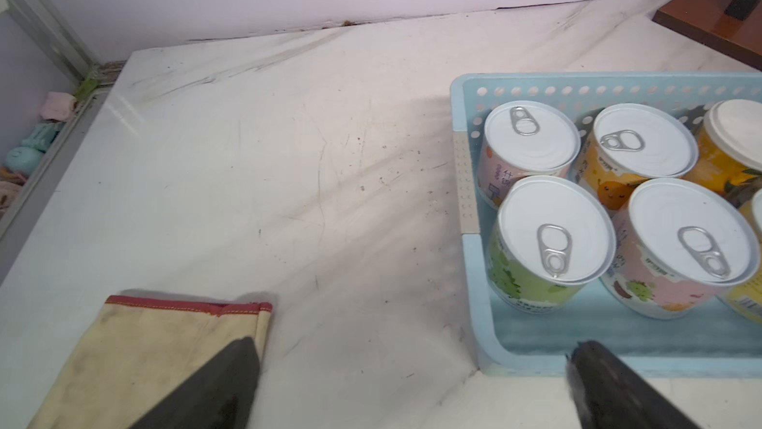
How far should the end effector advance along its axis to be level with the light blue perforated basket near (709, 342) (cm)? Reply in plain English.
Along the gripper's pointing direction, the light blue perforated basket near (709, 342) lies ahead of the fingertips by 9.3 cm.
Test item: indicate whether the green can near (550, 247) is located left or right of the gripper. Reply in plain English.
To reach the green can near (550, 247), the hand has to go right.
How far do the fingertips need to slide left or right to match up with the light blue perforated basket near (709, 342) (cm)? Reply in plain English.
Lining my fingers up with the light blue perforated basket near (709, 342) takes a sideways move of 20.6 cm right.
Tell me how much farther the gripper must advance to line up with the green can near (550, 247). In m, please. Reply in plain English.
The axial distance from the jaws to the green can near (550, 247) is 0.105 m.
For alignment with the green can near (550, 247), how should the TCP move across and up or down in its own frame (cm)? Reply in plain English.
The alignment correction needed for the green can near (550, 247) in the gripper's frame is 8.5 cm right and 4.6 cm down.
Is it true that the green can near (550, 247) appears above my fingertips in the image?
Yes.
